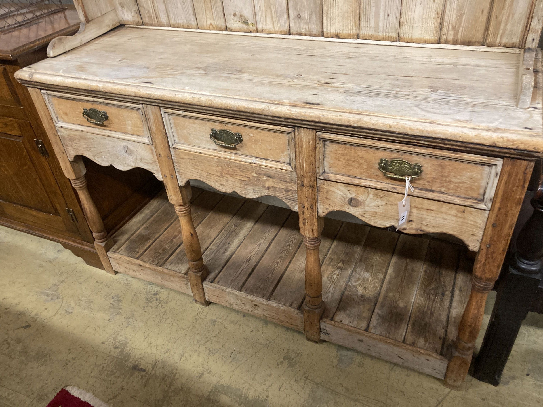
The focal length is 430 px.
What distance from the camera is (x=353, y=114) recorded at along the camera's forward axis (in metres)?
1.13

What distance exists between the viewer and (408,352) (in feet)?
5.24

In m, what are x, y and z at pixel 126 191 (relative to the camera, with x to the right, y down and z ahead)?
(-0.77, -0.06, 2.30)

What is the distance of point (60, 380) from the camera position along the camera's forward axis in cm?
177

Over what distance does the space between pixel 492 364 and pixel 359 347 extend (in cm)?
48

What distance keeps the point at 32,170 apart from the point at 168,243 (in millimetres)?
719

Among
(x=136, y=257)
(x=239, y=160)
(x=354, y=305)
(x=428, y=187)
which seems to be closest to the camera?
(x=428, y=187)

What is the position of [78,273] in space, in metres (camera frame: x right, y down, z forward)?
(-1.01, 0.37, 2.25)

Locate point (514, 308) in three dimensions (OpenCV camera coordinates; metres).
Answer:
(0.80, 0.35, 1.42)

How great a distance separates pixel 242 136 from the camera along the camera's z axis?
1.35 m

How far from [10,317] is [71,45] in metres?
1.29

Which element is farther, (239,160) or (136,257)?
(136,257)

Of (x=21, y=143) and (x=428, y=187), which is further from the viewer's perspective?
(x=21, y=143)

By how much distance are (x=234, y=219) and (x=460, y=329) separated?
121 centimetres

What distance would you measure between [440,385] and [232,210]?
1.28m

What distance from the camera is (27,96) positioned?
1753 mm

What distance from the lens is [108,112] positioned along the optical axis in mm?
1533

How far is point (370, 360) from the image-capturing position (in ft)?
5.70

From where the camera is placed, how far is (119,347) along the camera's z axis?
187 centimetres

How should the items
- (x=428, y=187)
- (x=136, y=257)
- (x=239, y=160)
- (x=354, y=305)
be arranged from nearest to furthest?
(x=428, y=187) < (x=239, y=160) < (x=354, y=305) < (x=136, y=257)

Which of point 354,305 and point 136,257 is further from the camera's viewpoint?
point 136,257

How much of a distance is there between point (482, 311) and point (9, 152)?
2.10 m

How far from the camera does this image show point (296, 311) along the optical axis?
5.77 feet
